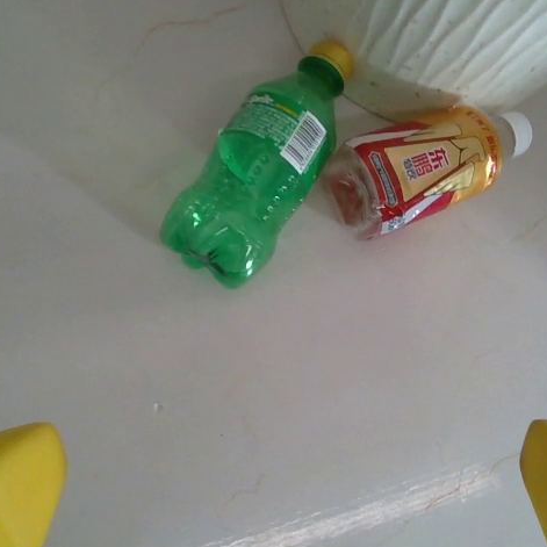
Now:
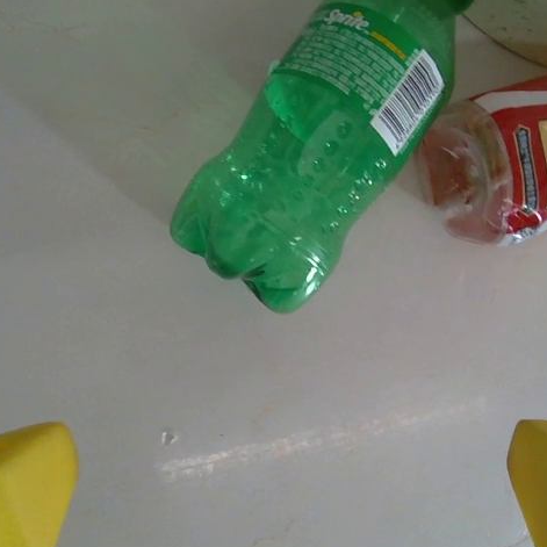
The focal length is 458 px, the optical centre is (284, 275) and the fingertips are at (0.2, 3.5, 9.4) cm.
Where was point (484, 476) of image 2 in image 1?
[414, 431]
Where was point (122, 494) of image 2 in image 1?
[123, 457]
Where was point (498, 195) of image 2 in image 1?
[370, 198]
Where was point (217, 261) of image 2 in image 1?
[191, 249]
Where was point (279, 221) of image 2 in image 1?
[230, 217]
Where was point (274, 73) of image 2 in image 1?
[221, 135]
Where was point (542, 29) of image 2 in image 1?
[394, 100]
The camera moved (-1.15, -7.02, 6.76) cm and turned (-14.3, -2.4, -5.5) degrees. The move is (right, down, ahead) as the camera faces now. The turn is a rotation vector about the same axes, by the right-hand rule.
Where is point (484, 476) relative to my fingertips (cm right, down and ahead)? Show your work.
In image 1: (414, 431)
Lens distortion: small
Without the rotation = (414, 431) rotated by (14.3, 2.4, 5.5) degrees = (418, 324)
Parallax in y = 324 − 476 = -152 px
Pixels from centre = 324 − 275 = 49 px
Depth = (focal length × move down − pixels from centre × move ahead) / parallax = (458 × (-7.02) − 49 × 6.76) / (-152) = (-3215.16 − 331.24) / (-152) = -3546.4 / (-152) = 23.3 cm
Right of the camera ≈ 10.4 cm
Down from the camera ≈ 10.4 cm
From the fingertips = (right, down, depth) − fingertips = (10.4, 10.4, 23.3) − (0.2, 3.5, 9.4) = (10.2, 6.9, 13.9) cm
Is that point where the fingertips would close? no
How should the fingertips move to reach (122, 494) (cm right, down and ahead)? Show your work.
In image 1: (123, 457)
Lens distortion: small
Without the rotation = (123, 457) rotated by (14.3, 2.4, 5.5) degrees = (143, 319)
Parallax in y = 319 − 494 = -175 px
Pixels from centre = 319 − 275 = 44 px
Depth = (focal length × move down − pixels from centre × move ahead) / parallax = (458 × (-7.02) − 44 × 6.76) / (-175) = (-3215.16 − 297.44) / (-175) = -3512.6 / (-175) = 20.1 cm
Right of the camera = (x − centre x) × depth / focal length = (122 − 284) × 20.1 / 458 = -7.1 cm
Down from the camera = (y − centre y) × depth / focal length = (494 − 275) × 20.1 / 458 = 9.6 cm
From the fingertips = (right, down, depth) − fingertips = (-7.1, 9.6, 20.1) − (0.2, 3.5, 9.4) = (-7.3, 6.1, 10.7) cm
Is that point where the fingertips would close? no
